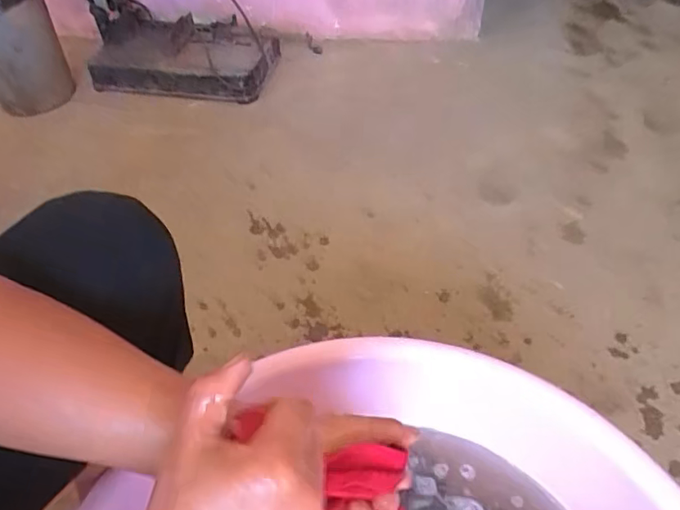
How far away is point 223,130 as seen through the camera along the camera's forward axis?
49.53 inches

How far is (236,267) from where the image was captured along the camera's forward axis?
0.923 meters

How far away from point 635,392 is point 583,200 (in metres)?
0.399

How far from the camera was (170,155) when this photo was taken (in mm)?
1330

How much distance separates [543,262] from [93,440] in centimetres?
79.0

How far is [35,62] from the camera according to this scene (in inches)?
46.03

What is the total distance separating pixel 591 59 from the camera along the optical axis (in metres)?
1.368

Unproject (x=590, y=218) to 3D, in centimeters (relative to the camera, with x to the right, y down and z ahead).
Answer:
(46.0, -6.4, 99.1)

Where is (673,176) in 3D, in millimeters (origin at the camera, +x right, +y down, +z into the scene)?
(659, -153, 1077)

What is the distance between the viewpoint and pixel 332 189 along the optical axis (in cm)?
112.8

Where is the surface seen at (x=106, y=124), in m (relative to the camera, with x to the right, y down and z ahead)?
(-0.592, -0.329, 1.338)

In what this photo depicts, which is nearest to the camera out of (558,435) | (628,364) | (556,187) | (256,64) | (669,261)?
(558,435)

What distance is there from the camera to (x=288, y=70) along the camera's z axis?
1343 millimetres

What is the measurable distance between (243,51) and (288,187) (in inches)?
14.51

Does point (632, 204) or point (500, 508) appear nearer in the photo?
point (500, 508)

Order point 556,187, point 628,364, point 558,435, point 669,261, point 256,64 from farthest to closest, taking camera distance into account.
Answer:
point 256,64
point 556,187
point 669,261
point 628,364
point 558,435

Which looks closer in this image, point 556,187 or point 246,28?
point 556,187

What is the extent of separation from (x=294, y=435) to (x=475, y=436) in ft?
1.270

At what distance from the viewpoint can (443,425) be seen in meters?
0.599

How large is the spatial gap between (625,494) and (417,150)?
0.768 meters

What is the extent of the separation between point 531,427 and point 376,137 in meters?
0.772

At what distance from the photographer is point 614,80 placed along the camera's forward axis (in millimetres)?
1284

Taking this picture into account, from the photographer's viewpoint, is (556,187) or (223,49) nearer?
(556,187)
